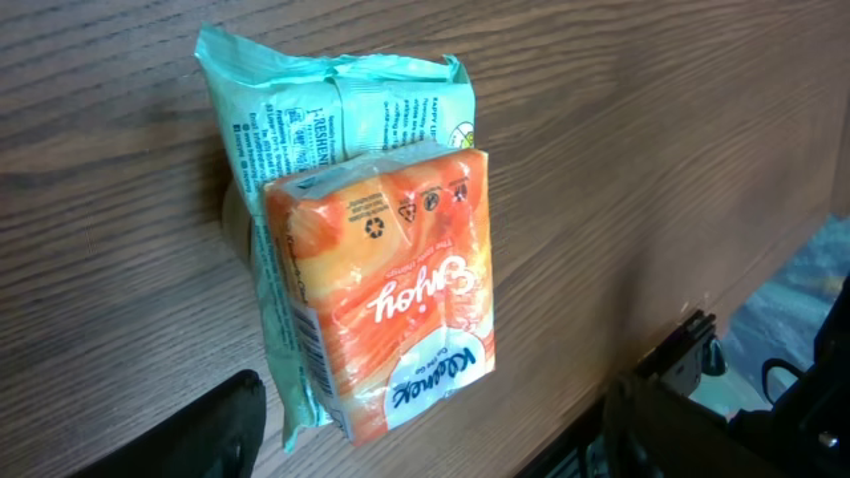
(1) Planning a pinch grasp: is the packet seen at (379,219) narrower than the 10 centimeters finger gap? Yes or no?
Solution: Yes.
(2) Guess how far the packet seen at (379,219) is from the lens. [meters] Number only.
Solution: 0.097
